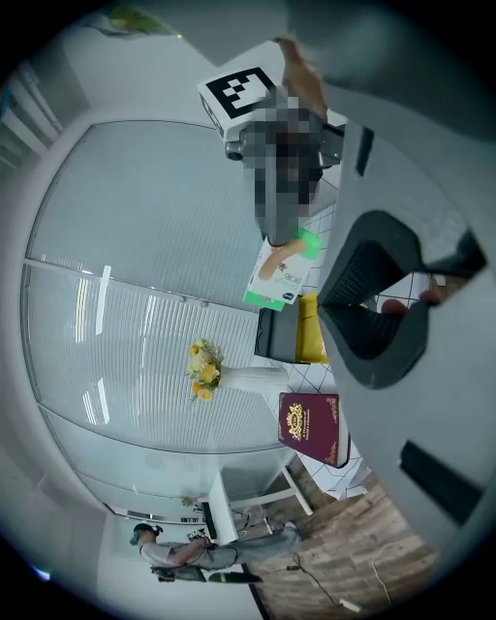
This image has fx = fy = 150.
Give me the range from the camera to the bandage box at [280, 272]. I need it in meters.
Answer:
0.189
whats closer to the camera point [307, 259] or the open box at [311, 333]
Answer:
point [307, 259]
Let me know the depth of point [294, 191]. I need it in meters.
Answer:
0.117
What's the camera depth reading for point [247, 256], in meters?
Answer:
0.723
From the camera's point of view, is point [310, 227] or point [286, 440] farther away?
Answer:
point [310, 227]
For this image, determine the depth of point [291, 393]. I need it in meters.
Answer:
0.376
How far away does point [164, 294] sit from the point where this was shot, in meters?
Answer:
0.629
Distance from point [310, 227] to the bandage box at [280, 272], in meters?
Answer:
0.489
